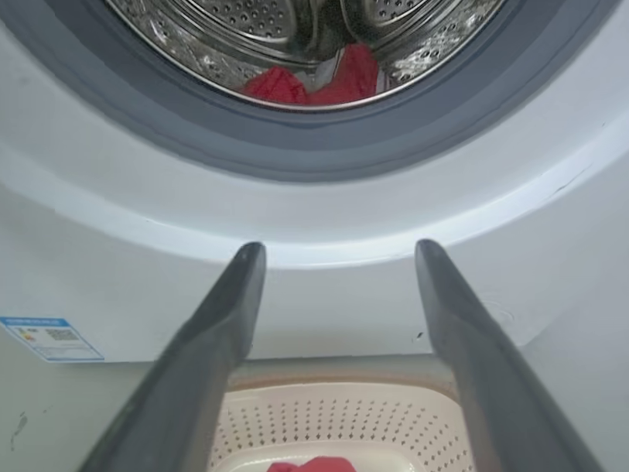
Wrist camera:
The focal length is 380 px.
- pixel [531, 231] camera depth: 30 centimeters.
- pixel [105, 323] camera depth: 40 centimeters.
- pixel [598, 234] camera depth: 30 centimeters.
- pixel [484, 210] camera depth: 30 centimeters.
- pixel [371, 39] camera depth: 56 centimeters.
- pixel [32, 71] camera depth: 22 centimeters.
